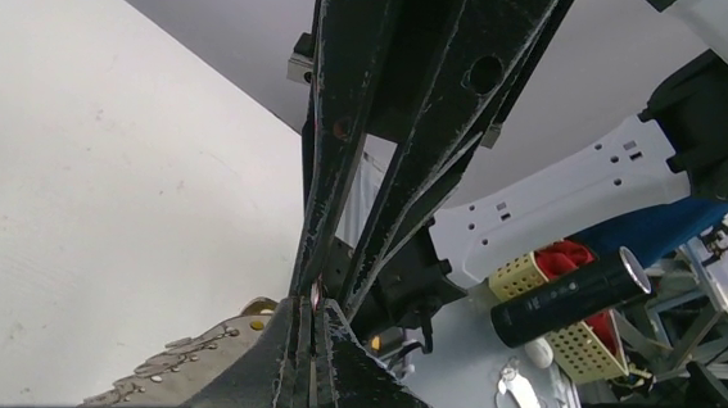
Should someone behind the camera, looking the same way, grab the black cylinder at (605,282) with their left or right hand to avoid reaching across their body? Answer in JSON.
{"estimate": "right"}
Which way does the black cylinder at (605,282) travel if it's shoved outward, away from the photo's middle, right or left? Answer in JSON.
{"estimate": "right"}
